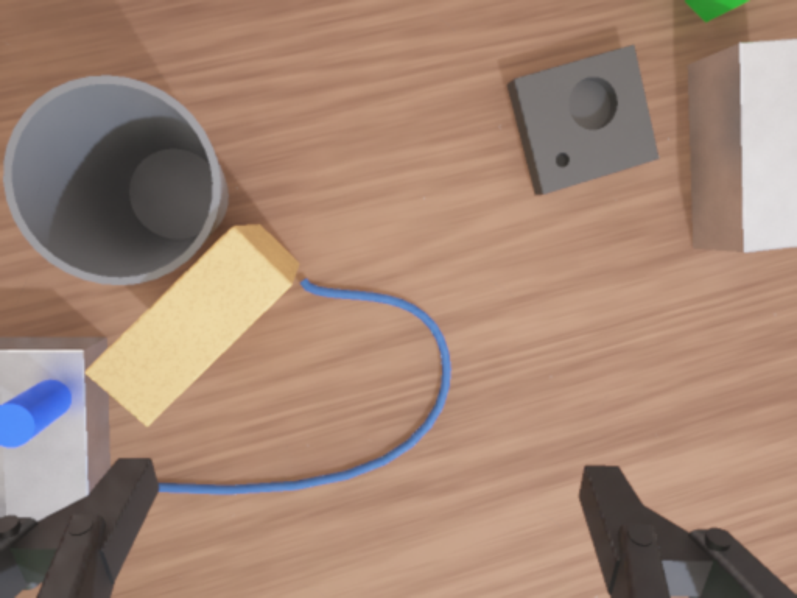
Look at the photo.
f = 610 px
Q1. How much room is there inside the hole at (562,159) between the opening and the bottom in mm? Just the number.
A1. 7

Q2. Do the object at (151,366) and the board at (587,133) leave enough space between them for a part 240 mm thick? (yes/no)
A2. no

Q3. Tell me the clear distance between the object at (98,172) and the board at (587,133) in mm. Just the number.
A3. 173

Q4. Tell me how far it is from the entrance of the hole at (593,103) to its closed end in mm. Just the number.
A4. 9

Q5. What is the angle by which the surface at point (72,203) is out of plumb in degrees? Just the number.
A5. 6

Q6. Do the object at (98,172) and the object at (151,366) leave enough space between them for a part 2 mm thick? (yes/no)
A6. yes

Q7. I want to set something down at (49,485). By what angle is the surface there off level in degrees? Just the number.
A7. 0

